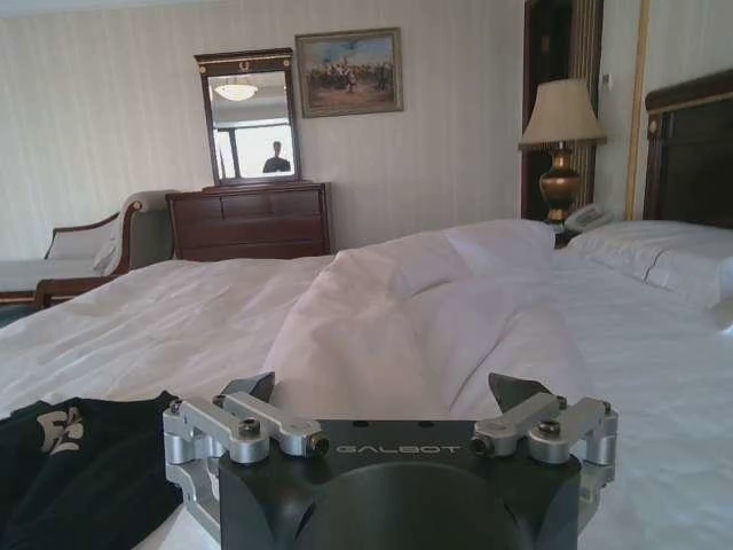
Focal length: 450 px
[INFO] the black shirt near (80, 470) depth estimate (feet): 1.5
[INFO] the spot at pixel (448, 31) ↔ the black shirt near (80, 470) distance (feet): 12.1
[INFO] deeper object, the spot at pixel (448, 31) vs the spot at pixel (384, 353): spot at pixel (448, 31)
[INFO] the spot at pixel (608, 316) depth value (feet): 3.4
